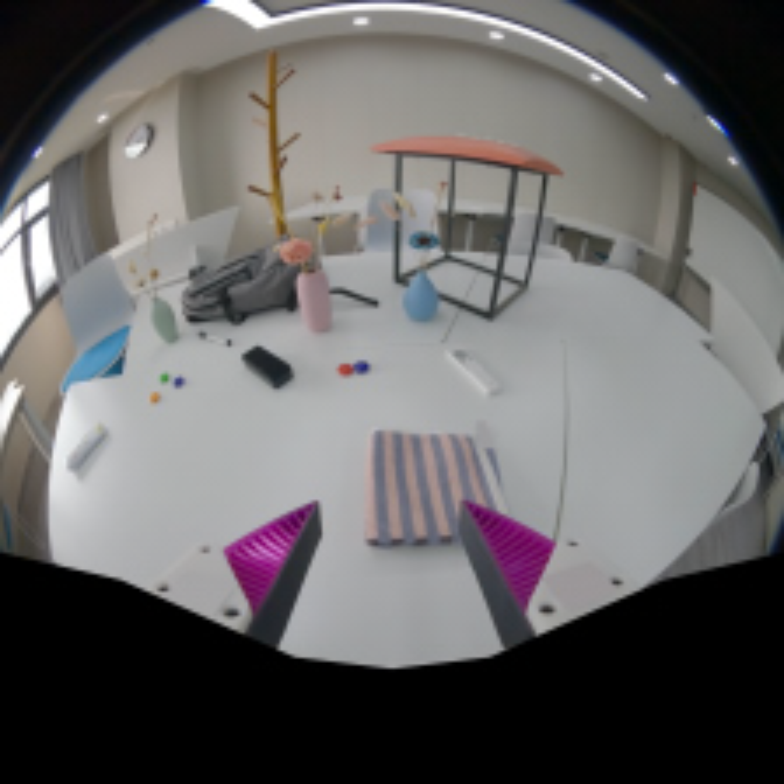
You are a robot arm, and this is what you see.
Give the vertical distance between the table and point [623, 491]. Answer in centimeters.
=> 0.0
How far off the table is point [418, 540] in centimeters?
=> 1.6
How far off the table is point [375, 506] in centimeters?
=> 2.5
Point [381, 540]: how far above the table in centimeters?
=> 2.3
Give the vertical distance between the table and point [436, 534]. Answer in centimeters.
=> 1.7
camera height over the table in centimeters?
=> 40.3
